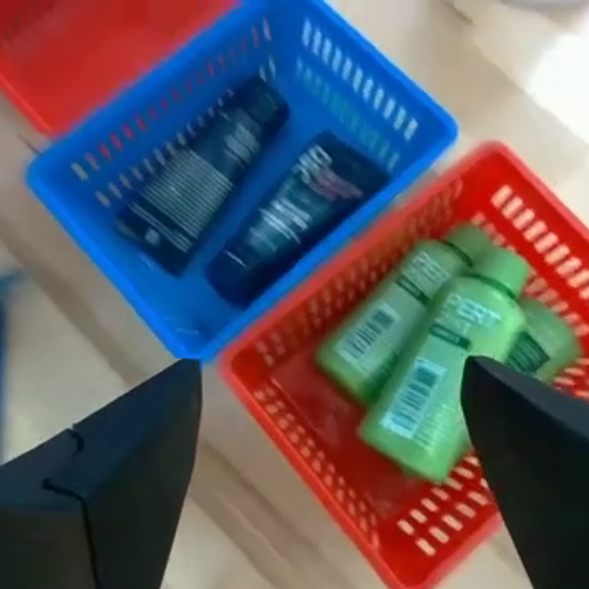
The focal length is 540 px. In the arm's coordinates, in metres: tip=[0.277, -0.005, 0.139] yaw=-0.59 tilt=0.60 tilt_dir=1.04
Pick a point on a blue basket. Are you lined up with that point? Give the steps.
Blue basket: at (412, 116)
Going straight down, the gripper lands at: (329, 411)
Offset right in the picture ≈ 0.039 m
Offset up in the picture ≈ 0.127 m
Picture right, in the arm's axes = (cos(yaw), sin(yaw)) = (cos(-0.59), sin(-0.59)) = (0.831, -0.556)
Picture up, in the arm's axes = (-sin(yaw), cos(yaw)) = (0.556, 0.831)
Move = offset right × picture right + offset up × picture up = 0.039 × (0.831, -0.556) + 0.127 × (0.556, 0.831) = (0.103, 0.084) m
New position = tip + move = (0.277, -0.005) + (0.103, 0.084) = (0.380, 0.079) m
Distance to move = √(0.103² + 0.084²) = 0.133 m
Lined up (within 0.02 m)? 0.133 ≥ 0.02, so no
